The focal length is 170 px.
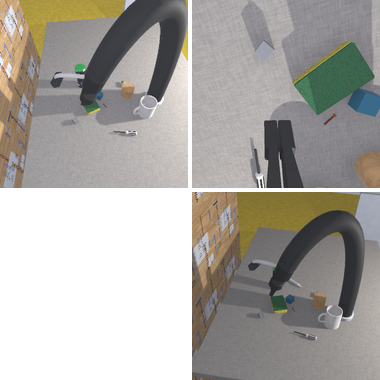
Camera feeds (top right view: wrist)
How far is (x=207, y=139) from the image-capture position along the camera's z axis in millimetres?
302

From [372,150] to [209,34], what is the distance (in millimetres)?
350

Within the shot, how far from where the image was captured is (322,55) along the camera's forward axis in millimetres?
274

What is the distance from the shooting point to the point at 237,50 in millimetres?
256

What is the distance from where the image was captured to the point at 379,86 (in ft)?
0.993

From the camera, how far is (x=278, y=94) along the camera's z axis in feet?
0.944

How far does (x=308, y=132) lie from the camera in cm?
31.9

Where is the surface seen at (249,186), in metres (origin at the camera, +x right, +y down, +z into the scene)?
(-0.076, 0.192, 0.349)

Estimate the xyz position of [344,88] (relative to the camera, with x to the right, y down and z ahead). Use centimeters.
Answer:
(8.5, -0.8, 26.9)

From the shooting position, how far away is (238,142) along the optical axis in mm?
311

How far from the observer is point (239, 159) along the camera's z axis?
32.4cm

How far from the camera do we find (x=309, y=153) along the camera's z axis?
335 mm

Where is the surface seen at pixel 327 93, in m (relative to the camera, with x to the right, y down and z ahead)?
(0.061, 0.000, 0.269)
